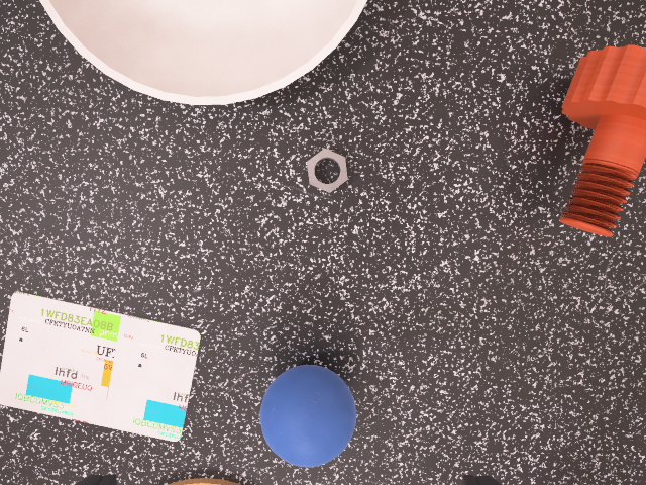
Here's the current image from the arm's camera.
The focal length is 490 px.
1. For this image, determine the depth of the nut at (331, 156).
20.0 cm
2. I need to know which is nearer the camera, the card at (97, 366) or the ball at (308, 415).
the ball
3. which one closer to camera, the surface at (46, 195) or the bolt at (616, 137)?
the bolt at (616, 137)
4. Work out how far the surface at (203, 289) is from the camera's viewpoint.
21.6 cm
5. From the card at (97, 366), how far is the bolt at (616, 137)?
23.3 cm
